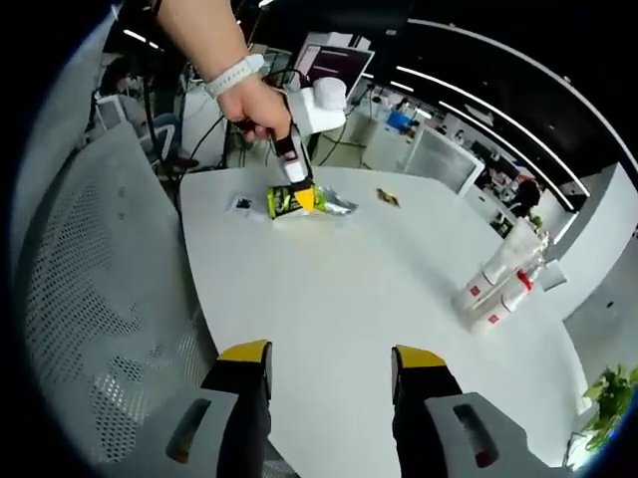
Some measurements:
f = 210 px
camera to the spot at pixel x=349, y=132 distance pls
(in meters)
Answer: 3.307m
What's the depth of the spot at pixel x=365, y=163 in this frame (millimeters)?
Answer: 2891mm
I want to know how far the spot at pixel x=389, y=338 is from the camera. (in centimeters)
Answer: 22.9cm
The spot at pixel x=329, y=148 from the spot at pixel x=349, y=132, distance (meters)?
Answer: 0.712m
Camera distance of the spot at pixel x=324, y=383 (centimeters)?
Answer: 16.9cm
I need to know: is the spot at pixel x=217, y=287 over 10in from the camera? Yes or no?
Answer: no
